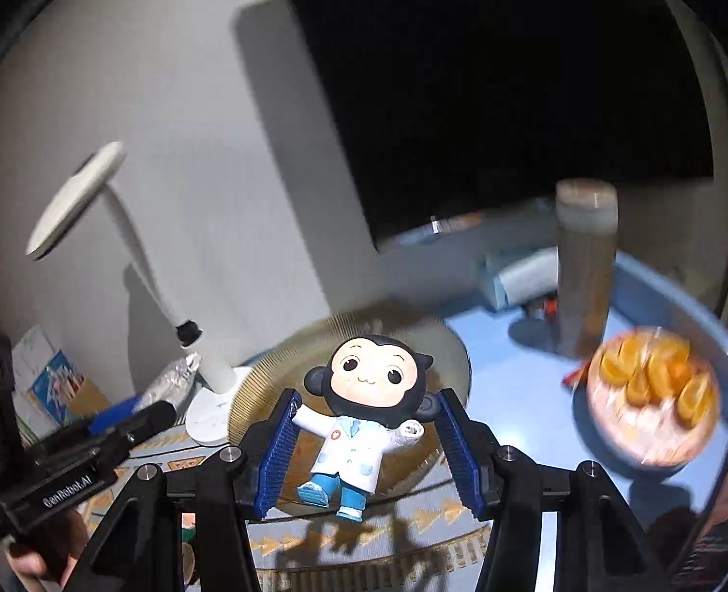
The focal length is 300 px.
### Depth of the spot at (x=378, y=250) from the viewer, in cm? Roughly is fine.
33

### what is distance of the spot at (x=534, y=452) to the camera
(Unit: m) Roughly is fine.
0.22

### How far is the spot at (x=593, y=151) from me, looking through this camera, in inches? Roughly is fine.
11

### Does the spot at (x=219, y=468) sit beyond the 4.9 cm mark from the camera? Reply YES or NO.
YES

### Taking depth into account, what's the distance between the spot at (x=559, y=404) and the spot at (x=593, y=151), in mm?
329

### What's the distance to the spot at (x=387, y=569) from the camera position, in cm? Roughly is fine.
17

